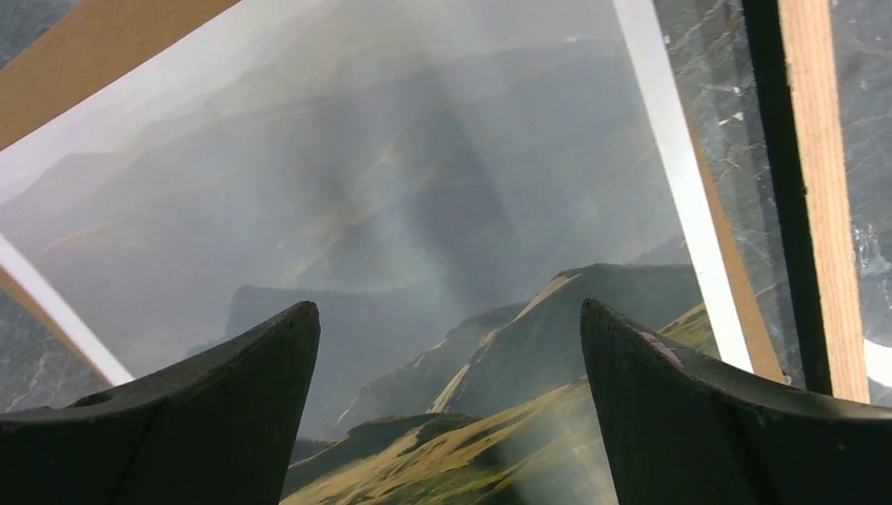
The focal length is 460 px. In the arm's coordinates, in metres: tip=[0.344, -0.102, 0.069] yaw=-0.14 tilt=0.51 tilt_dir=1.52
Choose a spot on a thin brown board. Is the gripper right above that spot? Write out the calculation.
Thin brown board: pixel (807, 32)
Where the gripper would land: (454, 248)
Offset right in the picture ≈ 0.124 m
Offset up in the picture ≈ 0.086 m
Picture right, in the arm's axes = (cos(yaw), sin(yaw)) = (cos(-0.14), sin(-0.14)) = (0.990, -0.140)
Picture up, in the arm's axes = (-sin(yaw), cos(yaw)) = (0.140, 0.990)
Move = offset right × picture right + offset up × picture up = 0.124 × (0.990, -0.140) + 0.086 × (0.140, 0.990) = (0.135, 0.068) m
New position = tip + move = (0.344, -0.102) + (0.135, 0.068) = (0.479, -0.034) m
Distance to move = √(0.135² + 0.068²) = 0.151 m
Lined up (within 0.02 m)? 0.151 ≥ 0.02, so no
